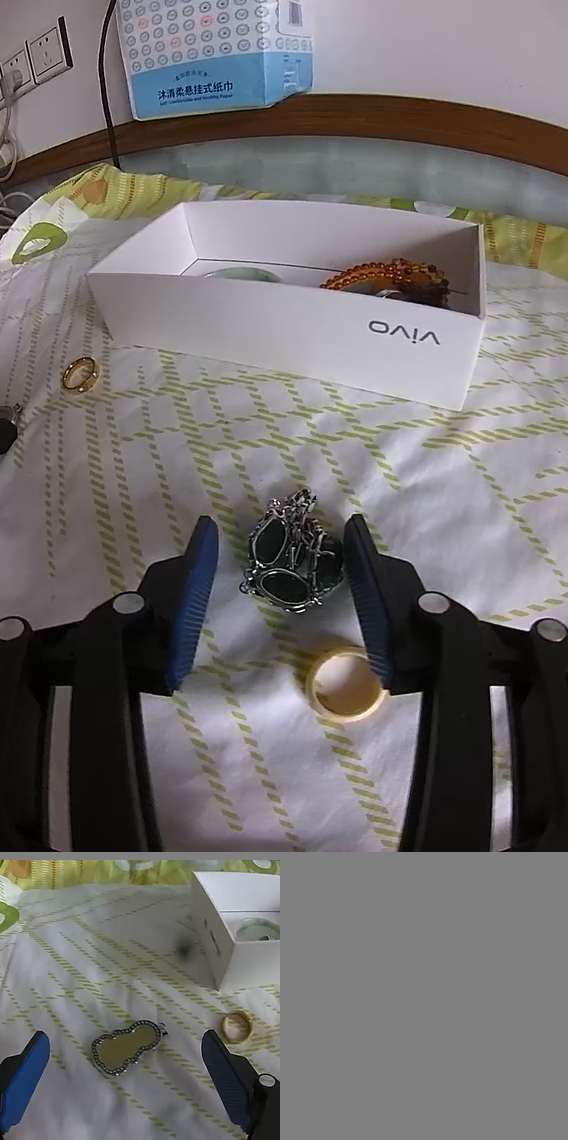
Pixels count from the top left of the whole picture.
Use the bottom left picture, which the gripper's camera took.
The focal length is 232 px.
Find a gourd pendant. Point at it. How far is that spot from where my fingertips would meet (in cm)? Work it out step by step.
Where the fingertips would meet: at (125, 1032), depth ≈ 13.1 cm
Gourd pendant: at (125, 1048), depth ≈ 13.3 cm
Forward = object depth - fingertip depth = 13.3 - 13.1 = 0.2 cm
Right of the fingertips ≈ 0.0 cm
Down from the fingertips ≈ 1.1 cm
Straight-line distance = sqrt(forward^2 + right^2 + down^2) = sqrt(0.2^2 + 0.0^2 + 1.1^2) = 1.1 cm
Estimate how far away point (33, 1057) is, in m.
0.09
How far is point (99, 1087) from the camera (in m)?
0.12
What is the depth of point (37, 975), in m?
0.17
